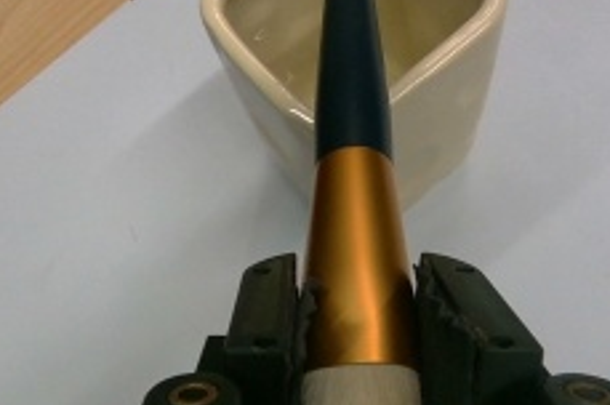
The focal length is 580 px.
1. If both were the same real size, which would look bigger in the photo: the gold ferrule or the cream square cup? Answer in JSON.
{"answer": "the gold ferrule"}
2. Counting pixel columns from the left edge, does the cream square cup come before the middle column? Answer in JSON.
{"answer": "no"}
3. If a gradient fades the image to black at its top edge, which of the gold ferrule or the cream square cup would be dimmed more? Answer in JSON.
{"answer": "the cream square cup"}
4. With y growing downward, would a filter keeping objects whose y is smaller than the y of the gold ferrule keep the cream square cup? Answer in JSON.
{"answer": "yes"}
